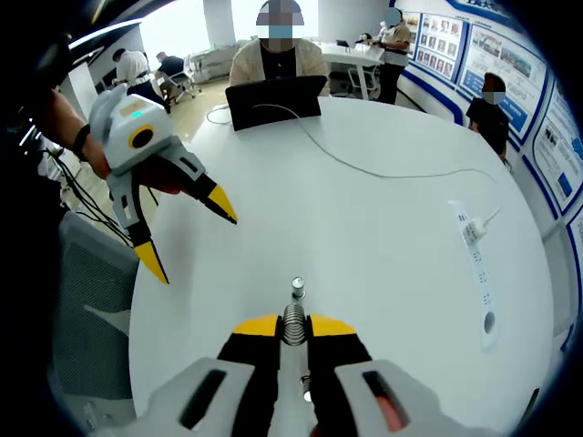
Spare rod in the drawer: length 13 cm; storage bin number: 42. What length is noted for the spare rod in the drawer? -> 13 cm
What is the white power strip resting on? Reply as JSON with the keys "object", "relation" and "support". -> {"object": "white power strip", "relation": "on", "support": "white table"}
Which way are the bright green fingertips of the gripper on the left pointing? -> The fingertips of the left gripper are yellow and black, not green, and they point down and to the right.
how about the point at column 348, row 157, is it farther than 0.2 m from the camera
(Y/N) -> Y.
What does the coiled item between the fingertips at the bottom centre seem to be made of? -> It seems to be made of shiny metal wire.
